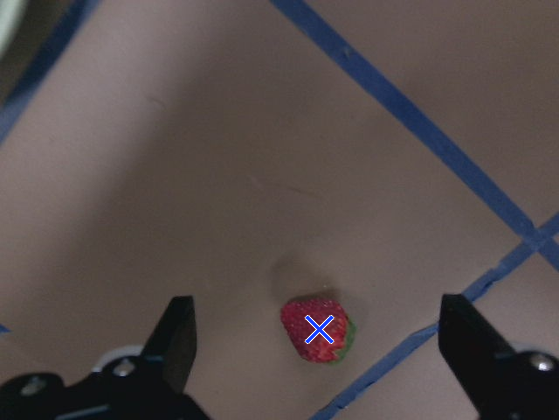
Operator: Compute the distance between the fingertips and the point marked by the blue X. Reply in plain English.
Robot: Distance from the fingertips to the point marked by the blue X: 43 millimetres.
